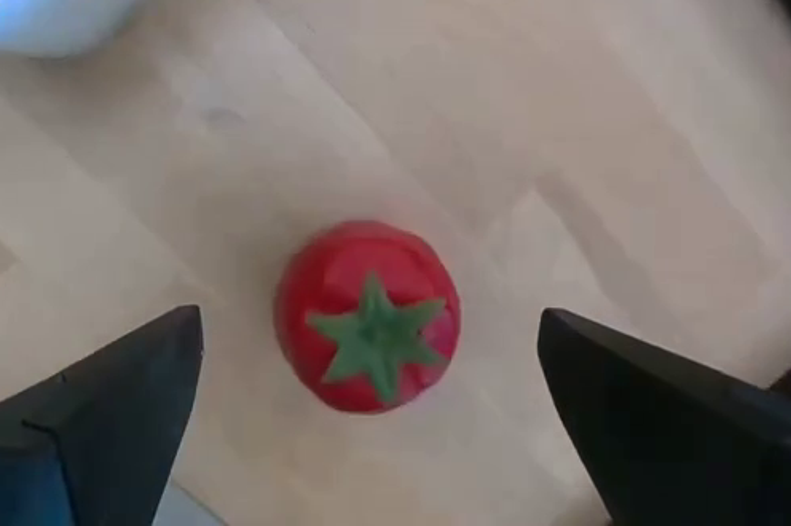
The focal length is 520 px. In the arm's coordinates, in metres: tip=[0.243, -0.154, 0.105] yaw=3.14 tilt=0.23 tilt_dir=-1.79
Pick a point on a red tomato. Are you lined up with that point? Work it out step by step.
Red tomato: at (367, 317)
Going straight down, the gripper lands at: (349, 273)
Offset right in the image ≈ 0.005 m
Offset up in the image ≈ -0.013 m
Image right, in the arm's axes = (cos(yaw), sin(yaw)) = (cos(3.14), sin(3.14)) = (-1.000, 0.002)
Image up, in the arm's axes = (-sin(yaw), cos(yaw)) = (-0.002, -1.000)
Move = offset right × image right + offset up × image up = 0.005 × (-1.000, 0.002) + (-0.013) × (-0.002, -1.000) = (-0.005, 0.013) m
New position = tip + move = (0.243, -0.154) + (-0.005, 0.013) = (0.238, -0.141) m
Length of the move = √((-0.005)² + 0.013²) = 0.014 m
Lined up (within 0.02 m)? 0.014 < 0.02, so yes
